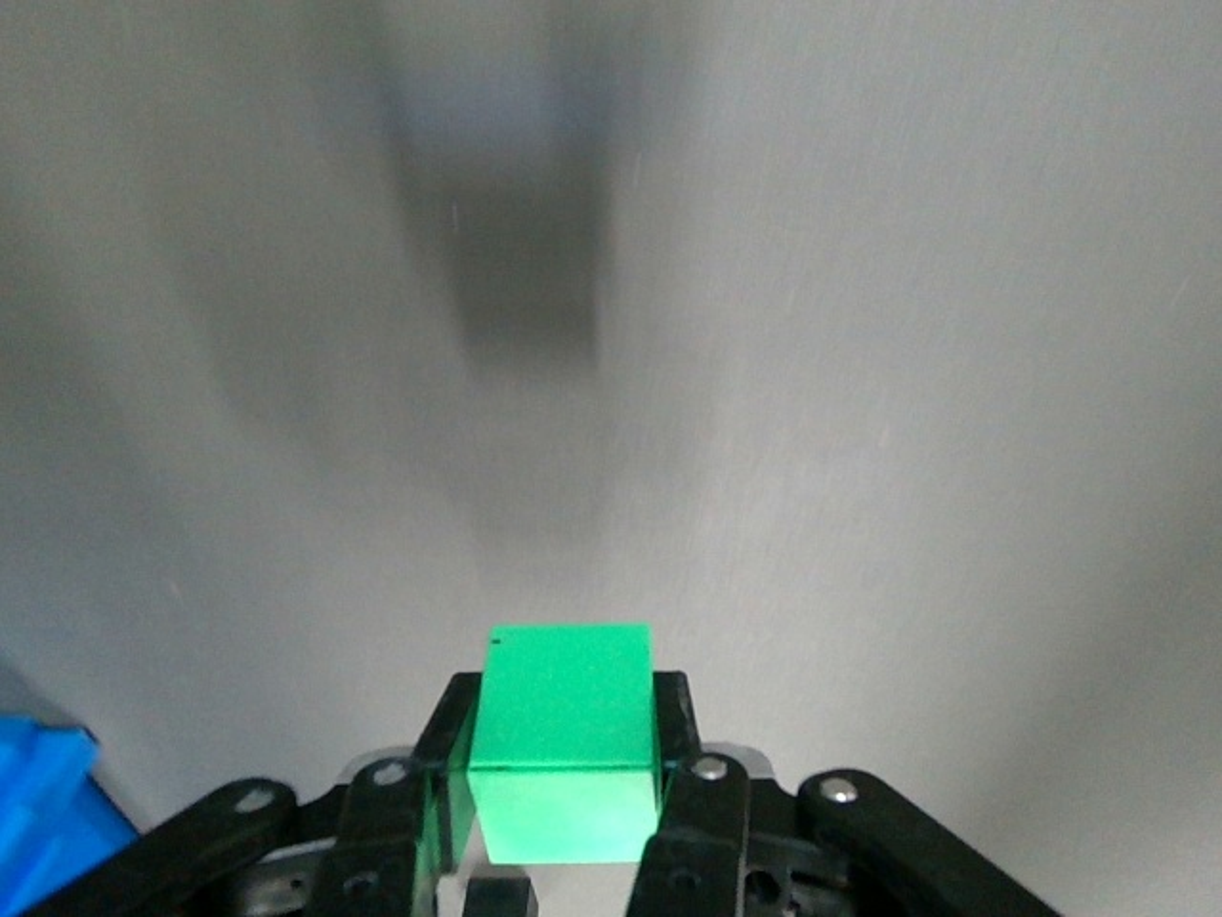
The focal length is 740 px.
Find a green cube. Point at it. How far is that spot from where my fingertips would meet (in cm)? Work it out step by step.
Where the fingertips would meet: at (570, 746), depth ≈ 16.4 cm
Green cube: at (562, 772), depth ≈ 12.3 cm
Forward = object depth − fingertip depth = 12.3 − 16.4 = -4.1 cm
Right of the fingertips ≈ 0.1 cm
Down from the fingertips ≈ -1.1 cm
Straight-line distance = √(forward² + right² + down²) = √((-4.1)² + 0.1² + (-1.1)²) = 4.2 cm
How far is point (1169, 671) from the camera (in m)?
0.28
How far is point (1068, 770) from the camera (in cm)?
32.4
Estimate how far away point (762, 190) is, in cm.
18.4
